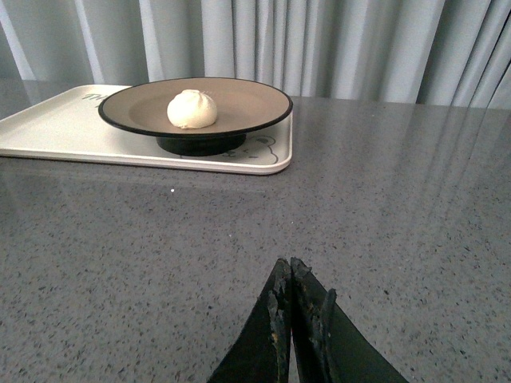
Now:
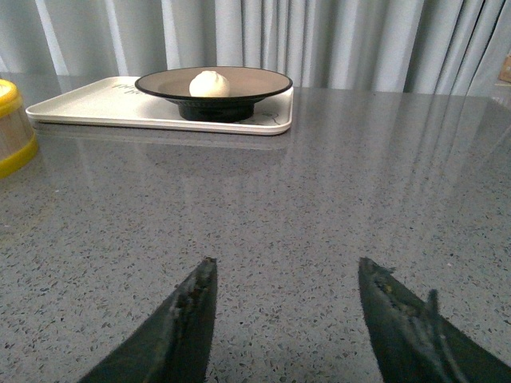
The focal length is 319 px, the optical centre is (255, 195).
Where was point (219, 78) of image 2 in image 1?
[203, 100]
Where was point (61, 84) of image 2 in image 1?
[27, 90]
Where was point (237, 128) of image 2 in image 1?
[225, 167]
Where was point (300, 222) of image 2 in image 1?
hidden
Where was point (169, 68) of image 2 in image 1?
[149, 75]
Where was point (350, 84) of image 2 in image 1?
[356, 93]
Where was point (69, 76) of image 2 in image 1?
[36, 81]
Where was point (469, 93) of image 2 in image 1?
[490, 105]
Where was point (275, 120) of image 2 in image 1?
[271, 149]
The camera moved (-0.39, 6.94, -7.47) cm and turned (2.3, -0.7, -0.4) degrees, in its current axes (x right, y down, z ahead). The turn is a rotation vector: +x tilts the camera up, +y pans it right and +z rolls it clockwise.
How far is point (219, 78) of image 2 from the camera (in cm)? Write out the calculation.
Same point in image 1: (203, 100)
Lens distortion: small
Without the rotation = (203, 100) rotated by (-2.3, 0.7, 0.4) degrees = (208, 114)
Parallax in y = 114 − 78 = 36 px
Pixels from centre = 114 − 195 = -81 px
Depth = (focal length × move down − pixels from centre × move ahead) / parallax = (319 × 6.94 − (-81) × (-7.47)) / 36 = (2213.86 − 605.07) / 36 = 1608.79 / 36 = 44.7 cm
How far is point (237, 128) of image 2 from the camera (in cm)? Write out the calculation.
Same point in image 1: (225, 167)
Lens distortion: small
Without the rotation = (225, 167) rotated by (-2.3, 0.7, 0.4) degrees = (229, 180)
Parallax in y = 180 − 128 = 52 px
Pixels from centre = 180 − 195 = -15 px
Depth = (focal length × move down − pixels from centre × move ahead) / parallax = (319 × 6.94 − (-15) × (-7.47)) / 52 = (2213.86 − 112.05) / 52 = 2101.81 / 52 = 40.4 cm
